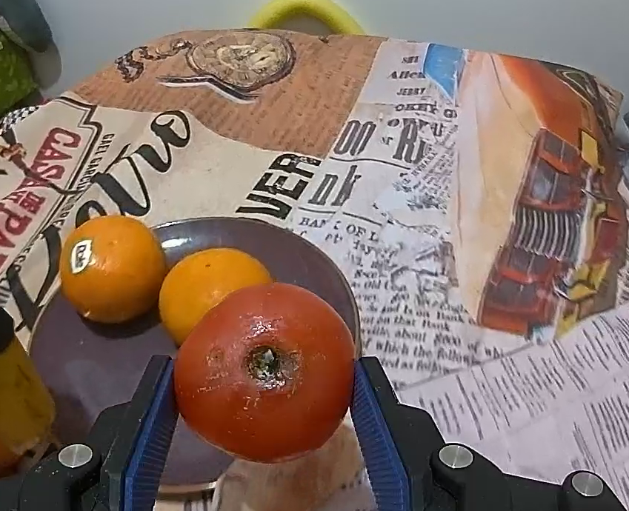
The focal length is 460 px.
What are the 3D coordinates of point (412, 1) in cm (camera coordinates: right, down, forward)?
(28.1, -68.1, 108.9)

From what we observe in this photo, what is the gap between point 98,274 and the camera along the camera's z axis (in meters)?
0.23

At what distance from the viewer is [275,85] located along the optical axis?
48.6 cm

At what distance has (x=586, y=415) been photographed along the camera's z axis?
213 mm

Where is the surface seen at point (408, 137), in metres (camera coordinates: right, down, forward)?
(0.090, -0.111, 0.417)

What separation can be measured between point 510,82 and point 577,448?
381mm

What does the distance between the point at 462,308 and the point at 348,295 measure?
0.08m

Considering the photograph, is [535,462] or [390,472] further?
[535,462]

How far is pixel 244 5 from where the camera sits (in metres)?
1.17

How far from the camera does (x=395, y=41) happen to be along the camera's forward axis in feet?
1.79

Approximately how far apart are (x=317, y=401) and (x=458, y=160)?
1.091 ft

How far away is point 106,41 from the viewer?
1.28 meters

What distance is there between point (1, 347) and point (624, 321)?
1.130 feet

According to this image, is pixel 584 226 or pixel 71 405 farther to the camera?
pixel 584 226

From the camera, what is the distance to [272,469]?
165 mm

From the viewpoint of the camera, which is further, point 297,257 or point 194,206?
point 194,206

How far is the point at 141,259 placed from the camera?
0.815 ft
